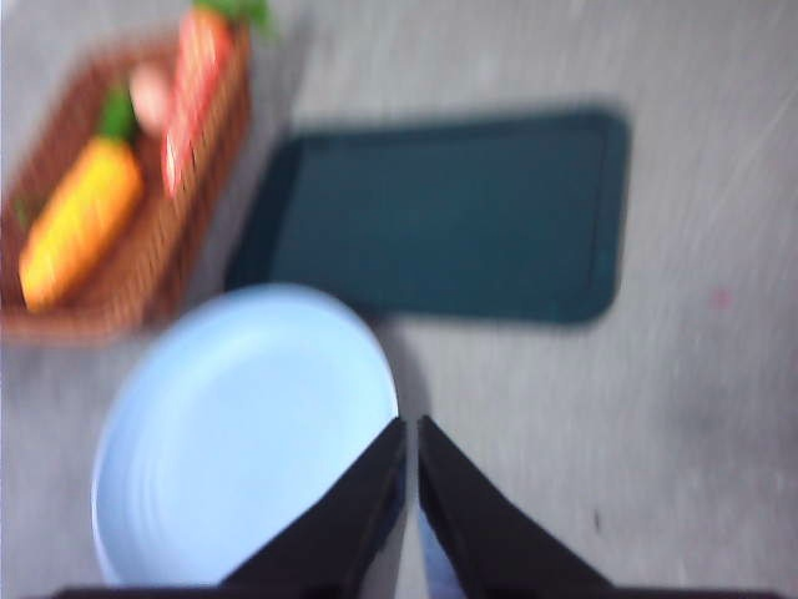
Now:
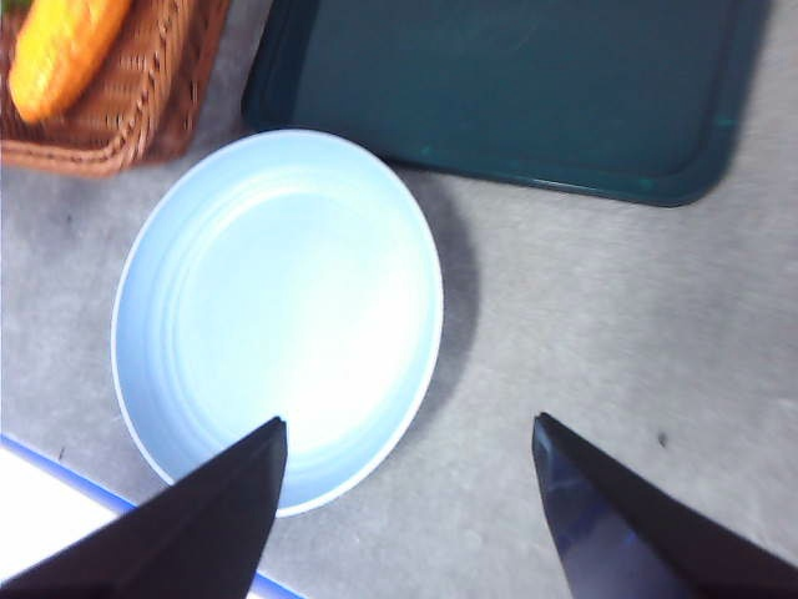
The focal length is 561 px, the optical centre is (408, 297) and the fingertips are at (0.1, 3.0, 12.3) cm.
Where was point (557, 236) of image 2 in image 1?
[491, 359]
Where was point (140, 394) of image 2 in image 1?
[115, 536]
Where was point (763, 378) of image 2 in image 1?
[670, 456]
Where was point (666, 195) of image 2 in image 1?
[571, 316]
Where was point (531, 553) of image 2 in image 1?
out of view
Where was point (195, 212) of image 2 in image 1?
[178, 365]
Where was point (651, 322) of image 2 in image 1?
[574, 421]
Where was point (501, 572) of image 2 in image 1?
out of view
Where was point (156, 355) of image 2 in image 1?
[134, 495]
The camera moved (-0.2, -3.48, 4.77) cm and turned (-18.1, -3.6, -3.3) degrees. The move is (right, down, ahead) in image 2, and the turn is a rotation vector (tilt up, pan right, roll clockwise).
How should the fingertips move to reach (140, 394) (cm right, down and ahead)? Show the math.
Same point in image 1: (115, 536)
Lens distortion: small
With the camera's turn undone = (115, 536) rotated by (18.1, 3.6, 3.3) degrees = (170, 328)
Parallax in y = 328 − 394 = -66 px
Pixels from centre = 328 − 297 = 31 px
Depth = (focal length × move down − pixels from centre × move ahead) ÷ parallax = (561 × (-3.48) − 31 × 4.77) ÷ (-66) = (-1952.28 − 147.87) ÷ (-66) = -2100.15 ÷ (-66) = 31.8 cm
Right of the camera = (x − centre x) × depth ÷ focal length = (140 − 408) × 31.8 ÷ 561 = -15.2 cm
Down from the camera = (y − centre y) × depth ÷ focal length = (394 − 297) × 31.8 ÷ 561 = 5.5 cm
Offset = (right, down, depth) − fingertips = (-15.2, 5.5, 31.8) − (0.1, 3.0, 12.3) = (-15.3, 2.5, 19.5) cm
Is that point where the fingertips would close? no
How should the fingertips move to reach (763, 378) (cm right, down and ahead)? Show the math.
Same point in image 1: (670, 456)
Lens distortion: small
With the camera's turn undone = (670, 456) rotated by (18.1, 3.6, 3.3) degrees = (698, 292)
Parallax in y = 292 − 378 = -86 px
Pixels from centre = 292 − 297 = -5 px
Depth = (focal length × move down − pixels from centre × move ahead) ÷ parallax = (561 × (-3.48) − (-5) × 4.77) ÷ (-86) = (-1952.28 − (-23.85)) ÷ (-86) = -1928.43 ÷ (-86) = 22.4 cm
Right of the camera = (x − centre x) × depth ÷ focal length = (763 − 408) × 22.4 ÷ 561 = 14.2 cm
Down from the camera = (y − centre y) × depth ÷ focal length = (378 − 297) × 22.4 ÷ 561 = 3.2 cm
Offset = (right, down, depth) − fingertips = (14.2, 3.2, 22.4) − (0.1, 3.0, 12.3) = (14.1, 0.2, 10.1) cm
Is that point where the fingertips would close? no
